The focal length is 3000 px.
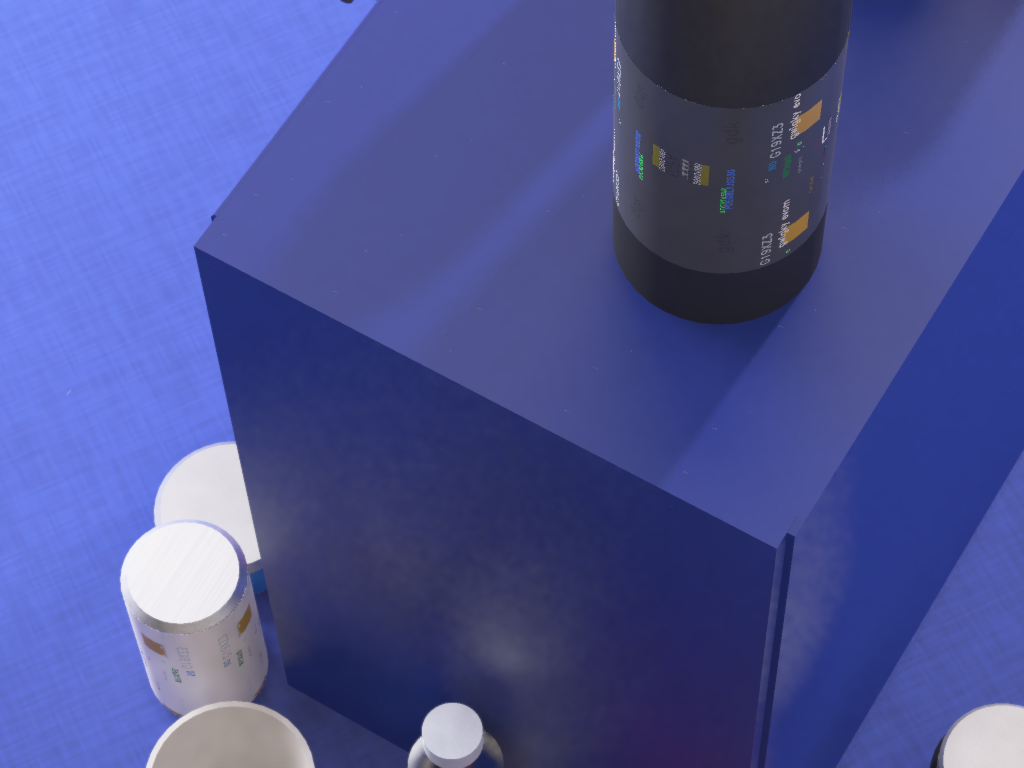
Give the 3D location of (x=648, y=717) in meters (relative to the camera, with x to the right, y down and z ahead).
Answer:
(0.064, 0.155, 1.401)

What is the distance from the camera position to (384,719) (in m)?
1.611

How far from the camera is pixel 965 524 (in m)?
1.639

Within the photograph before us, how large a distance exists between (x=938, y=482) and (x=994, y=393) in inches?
2.47

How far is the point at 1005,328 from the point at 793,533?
290 mm

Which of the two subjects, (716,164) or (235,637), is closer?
(716,164)

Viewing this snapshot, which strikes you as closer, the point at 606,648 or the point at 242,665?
the point at 606,648

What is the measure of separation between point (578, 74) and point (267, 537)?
0.319 m

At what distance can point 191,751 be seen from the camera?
62.30 inches

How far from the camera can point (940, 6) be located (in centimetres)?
131.4

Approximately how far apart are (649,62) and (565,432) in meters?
0.180

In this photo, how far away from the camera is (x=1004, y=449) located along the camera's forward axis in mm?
1640

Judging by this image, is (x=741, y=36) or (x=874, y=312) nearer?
(x=741, y=36)

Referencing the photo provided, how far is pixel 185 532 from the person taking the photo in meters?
1.565

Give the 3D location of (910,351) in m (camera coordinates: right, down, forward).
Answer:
(0.163, -0.013, 1.229)

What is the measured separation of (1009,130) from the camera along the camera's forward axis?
1281 millimetres

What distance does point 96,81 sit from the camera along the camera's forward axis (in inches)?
73.16
